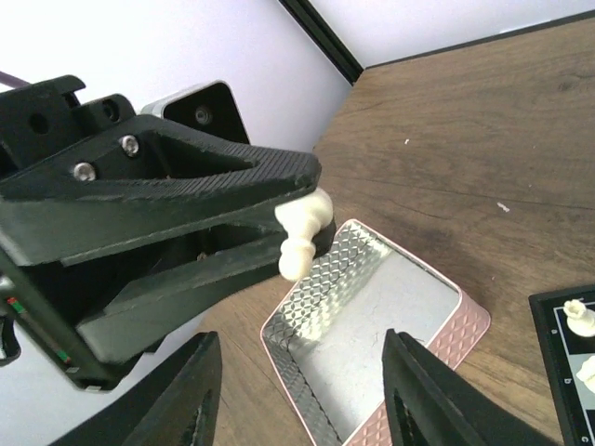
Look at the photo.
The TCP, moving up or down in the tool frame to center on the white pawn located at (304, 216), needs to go 3.4 centimeters up.
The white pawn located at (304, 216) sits 3.6 centimeters from the gripper's fingertips.
